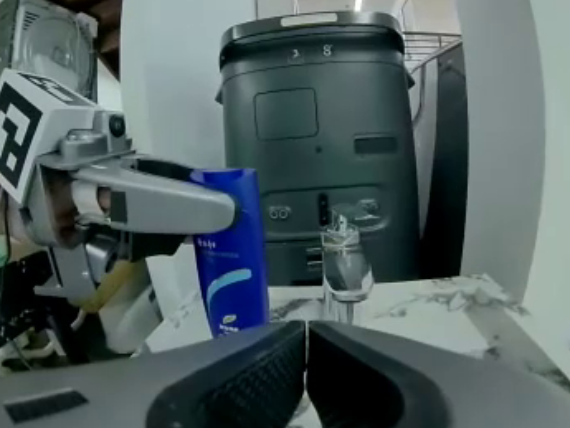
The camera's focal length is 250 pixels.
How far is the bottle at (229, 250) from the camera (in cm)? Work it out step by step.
Physical span ≈ 4.6 cm
Opposite edges: (196, 254), (263, 247)
Span in pixels = √((263 - 196)² + (254 - 247)²) = 67 px
Depth = focal length · physical span / span in pixels = 250 · 4.6 / 67 = 17.2 cm
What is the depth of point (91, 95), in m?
1.111
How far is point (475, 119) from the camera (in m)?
0.470
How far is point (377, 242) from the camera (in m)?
0.652
